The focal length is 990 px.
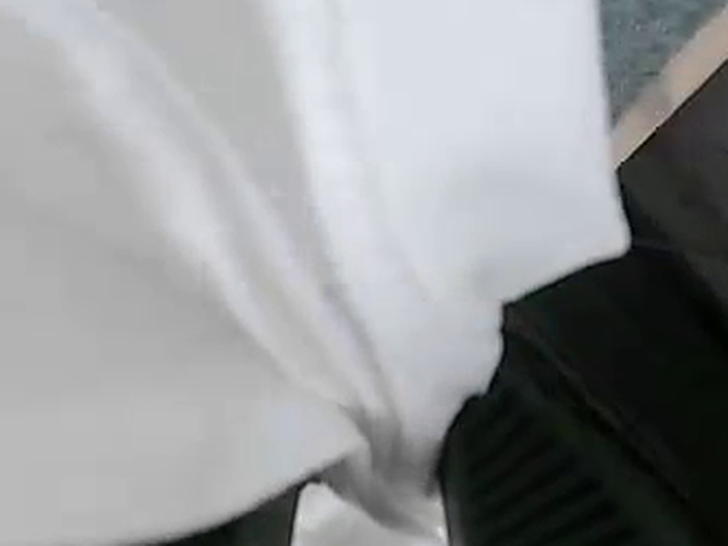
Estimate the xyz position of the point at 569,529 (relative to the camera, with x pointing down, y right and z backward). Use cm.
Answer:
(2.5, 2.0, -9.7)

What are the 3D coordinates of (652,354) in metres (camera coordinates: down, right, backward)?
(0.095, 0.334, -1.137)

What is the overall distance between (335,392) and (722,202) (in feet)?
2.646

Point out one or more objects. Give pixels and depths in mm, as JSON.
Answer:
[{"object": "white shirt", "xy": [151, 70], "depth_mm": 153}]

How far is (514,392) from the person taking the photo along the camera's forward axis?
0.120 m

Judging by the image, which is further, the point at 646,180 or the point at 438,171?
the point at 646,180

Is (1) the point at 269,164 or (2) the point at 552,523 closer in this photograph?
(2) the point at 552,523

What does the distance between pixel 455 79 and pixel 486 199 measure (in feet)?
0.062

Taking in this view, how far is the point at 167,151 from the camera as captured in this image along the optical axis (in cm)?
15.4

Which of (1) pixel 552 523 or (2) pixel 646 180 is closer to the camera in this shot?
(1) pixel 552 523

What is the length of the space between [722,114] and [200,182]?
0.666 metres

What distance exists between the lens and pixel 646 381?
3.757ft

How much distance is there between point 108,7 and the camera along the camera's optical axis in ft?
0.495

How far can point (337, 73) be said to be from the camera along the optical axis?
0.145m

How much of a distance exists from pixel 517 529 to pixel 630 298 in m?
1.056

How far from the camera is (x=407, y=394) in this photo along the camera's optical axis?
0.430 ft

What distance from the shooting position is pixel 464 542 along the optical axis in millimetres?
100

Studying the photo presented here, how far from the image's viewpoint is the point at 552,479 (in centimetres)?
10.5
